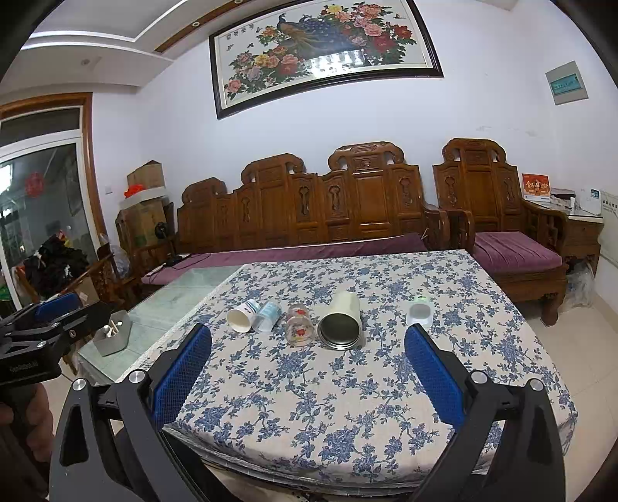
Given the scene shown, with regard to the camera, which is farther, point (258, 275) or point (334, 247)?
point (334, 247)

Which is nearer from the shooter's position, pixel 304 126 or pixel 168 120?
pixel 304 126

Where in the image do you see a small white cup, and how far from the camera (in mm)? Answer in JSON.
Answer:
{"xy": [419, 312], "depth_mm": 481}

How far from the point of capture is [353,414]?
1.038ft

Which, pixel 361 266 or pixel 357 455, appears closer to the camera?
pixel 357 455

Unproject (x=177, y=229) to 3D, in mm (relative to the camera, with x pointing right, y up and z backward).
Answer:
(-1332, 310, -2156)

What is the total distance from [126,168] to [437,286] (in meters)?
2.945

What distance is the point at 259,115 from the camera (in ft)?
5.201

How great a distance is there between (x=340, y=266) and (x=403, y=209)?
83.0 cm

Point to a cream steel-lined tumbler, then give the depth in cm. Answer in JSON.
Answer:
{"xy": [341, 321], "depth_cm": 47.5}

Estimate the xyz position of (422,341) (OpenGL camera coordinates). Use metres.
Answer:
(0.051, -0.036, -0.093)

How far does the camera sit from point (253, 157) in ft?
5.662

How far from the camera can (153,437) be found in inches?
1.64

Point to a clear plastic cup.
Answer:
(267, 317)

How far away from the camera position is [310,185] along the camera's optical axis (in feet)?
5.355

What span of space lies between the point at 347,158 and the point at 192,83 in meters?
1.682

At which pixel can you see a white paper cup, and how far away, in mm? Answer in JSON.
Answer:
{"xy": [242, 316], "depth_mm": 578}

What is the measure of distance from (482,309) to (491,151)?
1401 mm

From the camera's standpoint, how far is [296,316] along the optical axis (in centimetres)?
51.7

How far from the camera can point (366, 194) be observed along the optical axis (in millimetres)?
1521

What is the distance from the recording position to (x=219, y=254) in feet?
5.946
